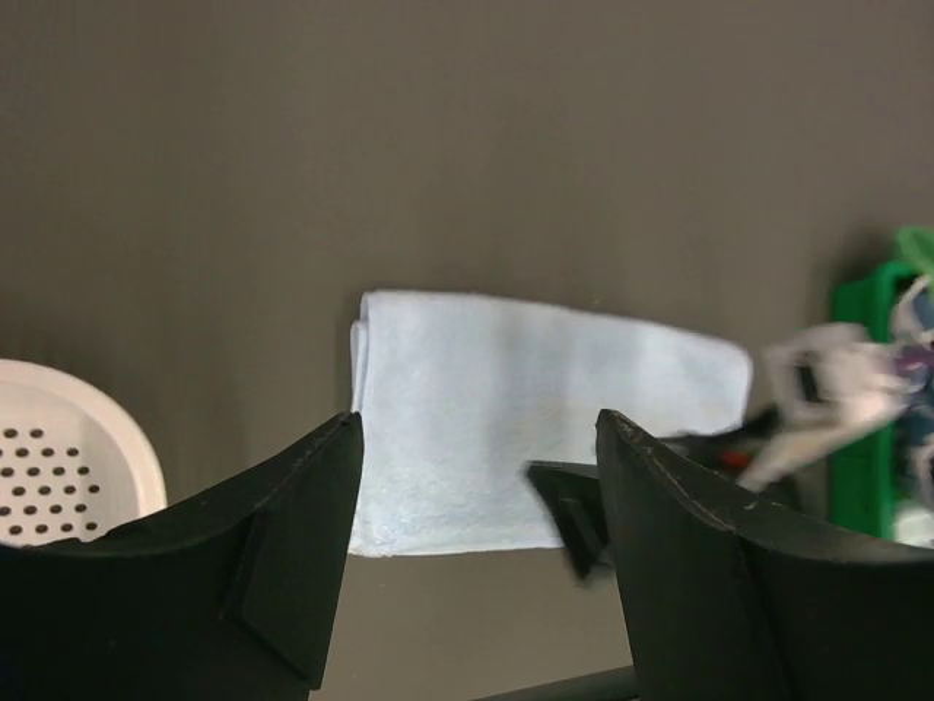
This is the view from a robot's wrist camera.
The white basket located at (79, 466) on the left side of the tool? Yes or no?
yes
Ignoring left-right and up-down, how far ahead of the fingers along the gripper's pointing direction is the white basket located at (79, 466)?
about 7.6 cm
